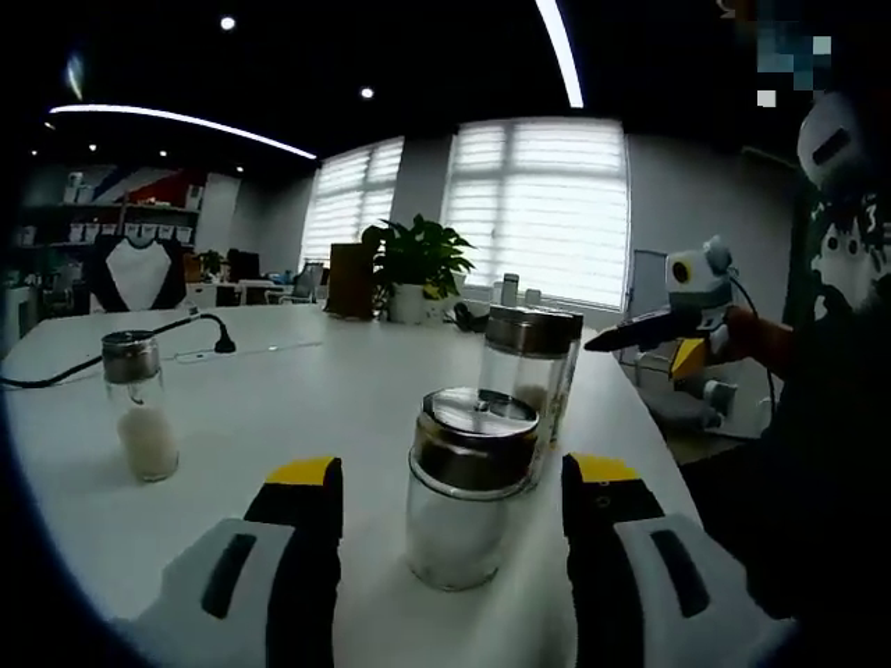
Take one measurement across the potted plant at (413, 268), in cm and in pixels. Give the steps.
Physical size ≈ 29.8 cm
Opposite edges: (375, 278), (463, 256)
Size in the image = sqrt((463 - 375)^2 + (278 - 256)^2) = 91 px
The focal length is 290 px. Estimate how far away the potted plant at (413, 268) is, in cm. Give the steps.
Distance from the camera = focal length * physical size / size in the image = 290 * 29.8 / 91 = 95.0 cm
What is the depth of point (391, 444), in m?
0.219
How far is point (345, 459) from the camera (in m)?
0.186
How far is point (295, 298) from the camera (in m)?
2.454
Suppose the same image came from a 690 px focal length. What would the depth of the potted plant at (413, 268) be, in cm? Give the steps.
Distance from the camera = focal length * physical size / size in the image = 690 * 29.8 / 91 = 226.0 cm
